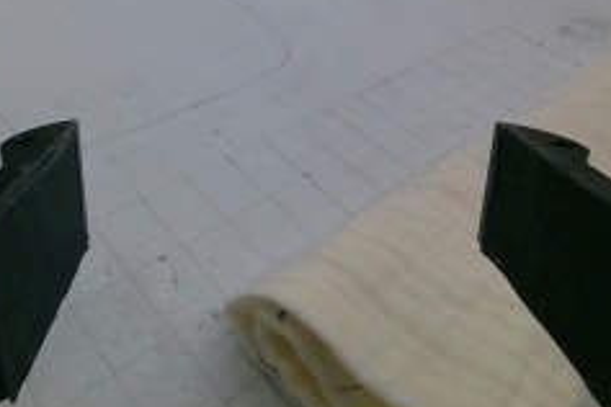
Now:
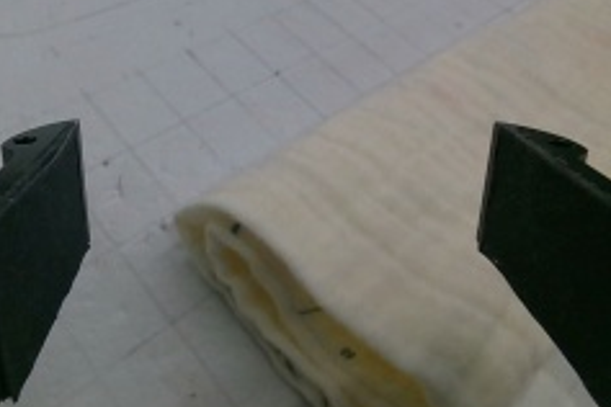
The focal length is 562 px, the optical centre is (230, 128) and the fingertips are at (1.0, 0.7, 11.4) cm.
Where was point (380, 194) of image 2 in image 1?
[404, 283]
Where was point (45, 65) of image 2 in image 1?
[106, 173]
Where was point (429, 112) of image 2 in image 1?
[443, 209]
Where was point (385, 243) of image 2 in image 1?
[411, 327]
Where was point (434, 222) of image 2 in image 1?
[453, 308]
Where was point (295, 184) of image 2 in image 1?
[330, 275]
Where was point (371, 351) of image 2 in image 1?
out of view
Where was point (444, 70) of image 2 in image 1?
[455, 171]
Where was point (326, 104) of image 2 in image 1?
[352, 203]
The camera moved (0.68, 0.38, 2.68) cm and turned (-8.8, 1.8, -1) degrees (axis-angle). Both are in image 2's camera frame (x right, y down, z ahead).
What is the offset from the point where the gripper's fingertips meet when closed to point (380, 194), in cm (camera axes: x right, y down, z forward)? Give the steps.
In image 1: (404, 283)
Lens distortion: small
Corrected for the turn = (404, 283) rotated by (8.8, -1.8, 1) degrees = (378, 195)
Parallax in x = 378 - 380 = -2 px, too small to triangulate
Depth by eye ≈ 13.3 cm
Right of the camera = (x - centre x) * depth / focal length = (380 - 230) * 13.3 / 562 = 3.5 cm
Down from the camera = (y - centre y) * depth / focal length = (194 - 128) * 13.3 / 562 = 1.6 cm
From the fingertips = (right, down, depth) - fingertips = (3.5, 1.6, 13.3) - (1.0, 0.7, 11.4) = (2.5, 0.9, 1.9) cm
Between the fingers? no
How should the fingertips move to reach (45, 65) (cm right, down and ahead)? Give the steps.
In image 1: (106, 173)
Lens distortion: small
Corrected for the turn = (106, 173) rotated by (8.8, -1.8, 1) degrees = (87, 84)
Parallax in x = 87 - 45 = 42 px
Pixels from centre = 87 - 230 = -143 px
Depth = (focal length * move right - pixels from centre * move ahead) / parallax = (562 * 0.68 - (-143) * 2.68) / 42 = (382.16 - (-383.24)) / 42 = 765.4 / 42 = 18.2 cm
Right of the camera = (x - centre x) * depth / focal length = (45 - 230) * 18.2 / 562 = -6.0 cm
Down from the camera = (y - centre y) * depth / focal length = (65 - 128) * 18.2 / 562 = -2.0 cm
From the fingertips = (right, down, depth) - fingertips = (-6.0, -2.0, 18.2) - (1.0, 0.7, 11.4) = (-7.0, -2.7, 6.8) cm
Between the fingers? no
